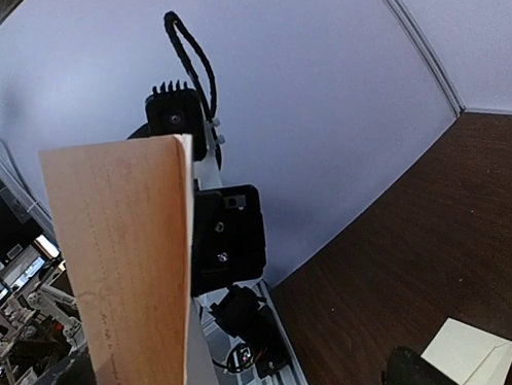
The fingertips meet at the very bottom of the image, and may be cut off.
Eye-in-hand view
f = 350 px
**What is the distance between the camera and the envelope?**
Its depth is about 338mm.

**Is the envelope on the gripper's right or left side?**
Confirmed: right.

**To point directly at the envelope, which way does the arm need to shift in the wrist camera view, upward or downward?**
I'd say down.

